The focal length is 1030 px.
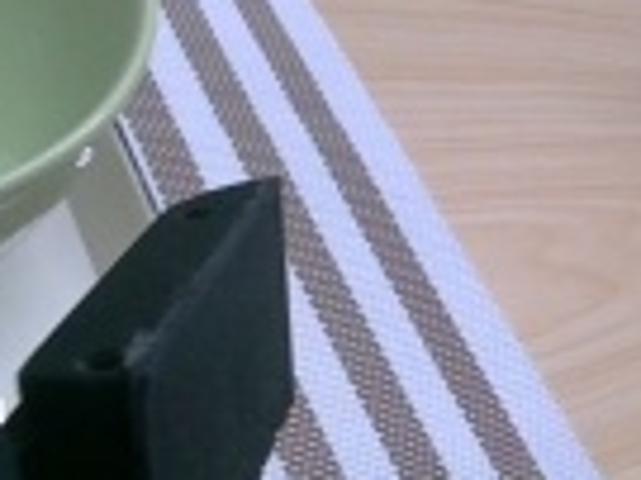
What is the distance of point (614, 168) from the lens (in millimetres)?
314

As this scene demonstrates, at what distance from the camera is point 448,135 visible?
294mm

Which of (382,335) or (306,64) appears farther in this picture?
(306,64)

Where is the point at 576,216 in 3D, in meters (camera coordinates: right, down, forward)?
(0.075, -0.007, 0.292)

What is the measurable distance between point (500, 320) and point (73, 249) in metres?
0.100

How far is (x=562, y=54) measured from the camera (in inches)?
13.77

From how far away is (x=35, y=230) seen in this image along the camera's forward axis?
219 millimetres

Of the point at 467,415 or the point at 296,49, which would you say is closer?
the point at 467,415

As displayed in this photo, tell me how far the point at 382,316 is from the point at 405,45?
10.9 centimetres

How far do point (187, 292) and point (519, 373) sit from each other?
17.6cm

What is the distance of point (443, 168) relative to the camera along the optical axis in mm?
283

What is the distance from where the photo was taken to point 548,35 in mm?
354

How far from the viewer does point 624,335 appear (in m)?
0.265

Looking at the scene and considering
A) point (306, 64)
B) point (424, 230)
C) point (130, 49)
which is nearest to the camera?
point (130, 49)

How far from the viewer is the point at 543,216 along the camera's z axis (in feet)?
0.938

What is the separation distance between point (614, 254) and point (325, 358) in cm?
10.4

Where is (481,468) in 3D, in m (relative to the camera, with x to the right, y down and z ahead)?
(0.035, 0.049, 0.221)

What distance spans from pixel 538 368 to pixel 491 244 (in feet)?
0.126

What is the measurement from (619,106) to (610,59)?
2.7 cm

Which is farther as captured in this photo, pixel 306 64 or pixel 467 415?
pixel 306 64

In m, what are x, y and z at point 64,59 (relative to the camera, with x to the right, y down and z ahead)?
(-0.042, -0.031, 0.186)

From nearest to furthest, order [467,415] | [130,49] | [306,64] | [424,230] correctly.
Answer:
[130,49] → [467,415] → [424,230] → [306,64]

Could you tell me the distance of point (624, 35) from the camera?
377 mm
